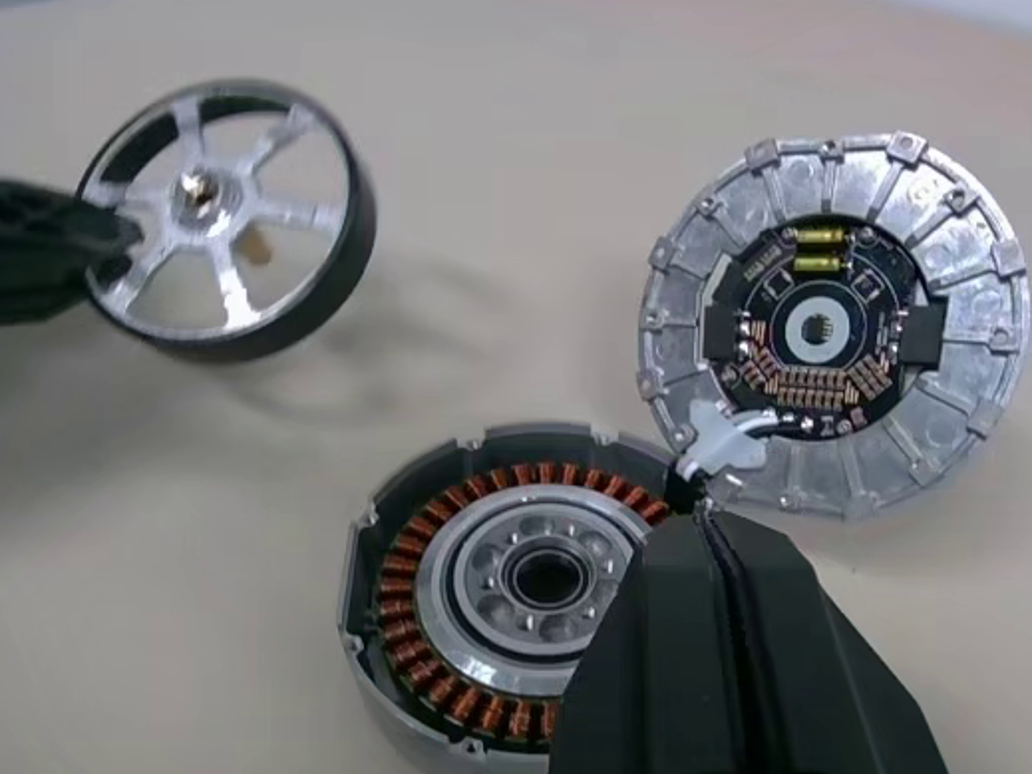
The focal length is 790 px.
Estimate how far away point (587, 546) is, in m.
0.19
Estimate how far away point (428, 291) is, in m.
0.27
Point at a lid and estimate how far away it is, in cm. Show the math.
Location: (838, 303)
Endpoints: (641, 326), (1029, 326)
Span in pixels = 1029 - 641 = 388 px
Physical span ≈ 9.0 cm
Depth = focal length * physical span / span in pixels = 790 * 9.0 / 388 = 18.3 cm
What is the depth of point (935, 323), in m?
0.18
